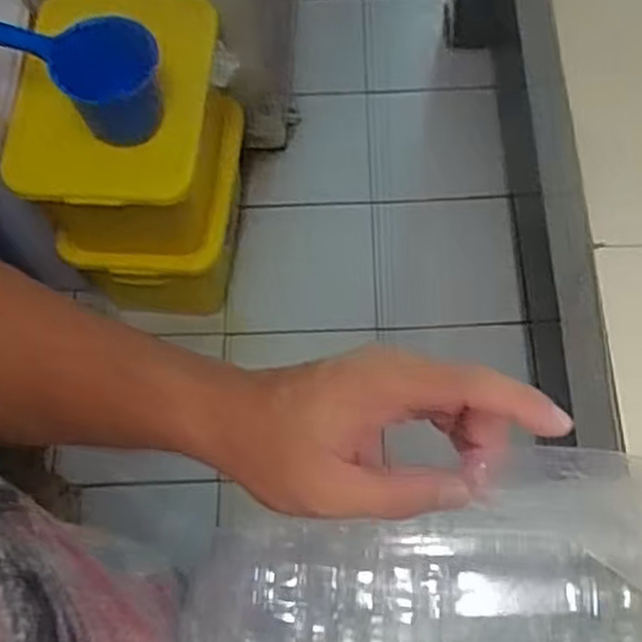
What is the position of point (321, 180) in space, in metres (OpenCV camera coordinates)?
(0.005, -0.359, 2.093)

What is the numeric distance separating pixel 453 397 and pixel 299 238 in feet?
4.968

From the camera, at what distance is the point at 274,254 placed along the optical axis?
1827mm

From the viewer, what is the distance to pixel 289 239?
5.954 ft

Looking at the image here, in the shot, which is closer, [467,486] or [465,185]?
[467,486]

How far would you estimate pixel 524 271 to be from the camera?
1.732 metres

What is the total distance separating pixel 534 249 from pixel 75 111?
947 millimetres

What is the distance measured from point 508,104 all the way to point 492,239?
34.5cm

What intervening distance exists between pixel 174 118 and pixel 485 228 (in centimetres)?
73.2

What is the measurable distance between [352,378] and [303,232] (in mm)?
1483

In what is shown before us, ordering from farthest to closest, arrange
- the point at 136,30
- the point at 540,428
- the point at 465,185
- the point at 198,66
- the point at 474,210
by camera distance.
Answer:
the point at 465,185 → the point at 474,210 → the point at 198,66 → the point at 136,30 → the point at 540,428

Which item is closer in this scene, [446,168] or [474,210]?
[474,210]

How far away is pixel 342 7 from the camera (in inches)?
82.96

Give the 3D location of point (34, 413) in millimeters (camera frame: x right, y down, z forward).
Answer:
(-137, 45, 396)

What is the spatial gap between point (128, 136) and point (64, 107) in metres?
0.102

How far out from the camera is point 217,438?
13.87 inches

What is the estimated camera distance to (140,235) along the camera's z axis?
56.12 inches

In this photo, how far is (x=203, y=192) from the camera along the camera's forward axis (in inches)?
55.75

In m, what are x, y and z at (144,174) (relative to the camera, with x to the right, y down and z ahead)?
(-0.268, -0.223, 1.279)

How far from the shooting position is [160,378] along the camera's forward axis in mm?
369

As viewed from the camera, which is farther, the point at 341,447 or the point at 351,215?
the point at 351,215

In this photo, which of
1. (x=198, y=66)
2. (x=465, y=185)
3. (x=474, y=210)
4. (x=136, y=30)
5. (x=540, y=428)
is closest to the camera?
(x=540, y=428)

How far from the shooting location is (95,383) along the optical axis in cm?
38.5
